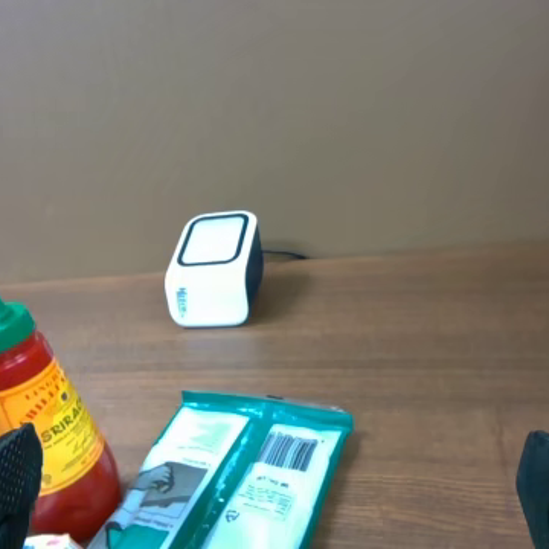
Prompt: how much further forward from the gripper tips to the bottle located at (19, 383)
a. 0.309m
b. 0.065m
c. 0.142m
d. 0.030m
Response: c. 0.142m

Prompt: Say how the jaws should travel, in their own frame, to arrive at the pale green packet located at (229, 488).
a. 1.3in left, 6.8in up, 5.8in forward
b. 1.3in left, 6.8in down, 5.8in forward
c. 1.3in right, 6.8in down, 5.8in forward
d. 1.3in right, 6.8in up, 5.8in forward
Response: b. 1.3in left, 6.8in down, 5.8in forward

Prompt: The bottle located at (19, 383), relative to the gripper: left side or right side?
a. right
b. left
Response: b. left

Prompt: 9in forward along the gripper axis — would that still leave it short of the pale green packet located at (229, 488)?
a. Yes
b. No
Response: b. No

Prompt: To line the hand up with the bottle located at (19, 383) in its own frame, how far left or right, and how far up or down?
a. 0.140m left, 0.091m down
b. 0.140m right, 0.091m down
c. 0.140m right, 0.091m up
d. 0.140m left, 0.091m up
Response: a. 0.140m left, 0.091m down

